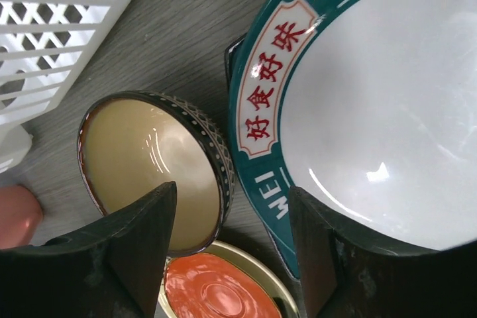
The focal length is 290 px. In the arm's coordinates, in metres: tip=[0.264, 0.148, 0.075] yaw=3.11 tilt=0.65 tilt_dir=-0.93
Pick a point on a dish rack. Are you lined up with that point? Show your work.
Dish rack: pixel (26, 42)
Where the gripper would land if it went straight down: (253, 169)
Offset right in the image ≈ -0.212 m
Offset up in the image ≈ 0.071 m
Image right, in the arm's axes = (cos(yaw), sin(yaw)) = (cos(3.11), sin(3.11)) = (-1.000, 0.032)
Image up, in the arm's axes = (-sin(yaw), cos(yaw)) = (-0.032, -1.000)
Move = offset right × image right + offset up × image up = -0.212 × (-1.000, 0.032) + 0.071 × (-0.032, -1.000) = (0.210, -0.078) m
Target = tip + move = (0.264, 0.148) + (0.210, -0.078) = (0.474, 0.070) m
Length of the move = √(0.210² + (-0.078)²) = 0.224 m
Lined up (within 0.02 m)? 0.224 ≥ 0.02, so no
